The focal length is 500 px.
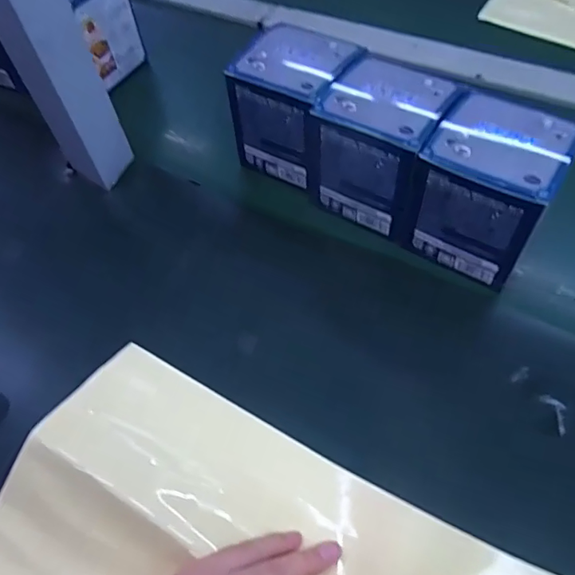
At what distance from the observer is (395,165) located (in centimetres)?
33.3

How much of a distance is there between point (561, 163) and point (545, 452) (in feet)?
0.57

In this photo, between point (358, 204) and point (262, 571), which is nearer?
point (262, 571)

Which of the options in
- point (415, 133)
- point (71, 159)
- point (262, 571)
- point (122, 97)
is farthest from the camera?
point (122, 97)

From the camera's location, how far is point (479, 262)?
1.137 feet

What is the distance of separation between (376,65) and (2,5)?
24.8cm

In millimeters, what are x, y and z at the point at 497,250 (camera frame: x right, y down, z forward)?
(138, -24, 329)

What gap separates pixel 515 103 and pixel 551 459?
0.23 m

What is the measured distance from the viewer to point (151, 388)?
0.33 m

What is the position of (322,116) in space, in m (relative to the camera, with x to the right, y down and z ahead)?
(0.024, -0.118, 0.343)

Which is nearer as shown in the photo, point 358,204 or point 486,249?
point 486,249

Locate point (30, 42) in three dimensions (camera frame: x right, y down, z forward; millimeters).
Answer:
(-168, -160, 327)

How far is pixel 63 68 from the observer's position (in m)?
0.35

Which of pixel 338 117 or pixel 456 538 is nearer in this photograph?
pixel 456 538

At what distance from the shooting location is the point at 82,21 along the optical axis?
1.522ft

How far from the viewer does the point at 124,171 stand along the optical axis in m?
0.44

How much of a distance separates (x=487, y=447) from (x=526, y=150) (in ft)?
0.62

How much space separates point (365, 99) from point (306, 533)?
0.28 meters

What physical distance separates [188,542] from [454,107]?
0.31 m

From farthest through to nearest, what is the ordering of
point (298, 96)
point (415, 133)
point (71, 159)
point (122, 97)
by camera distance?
point (122, 97) → point (71, 159) → point (298, 96) → point (415, 133)

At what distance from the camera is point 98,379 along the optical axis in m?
0.32

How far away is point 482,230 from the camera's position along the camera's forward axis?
32.3cm

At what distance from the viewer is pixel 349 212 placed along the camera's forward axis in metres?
0.40
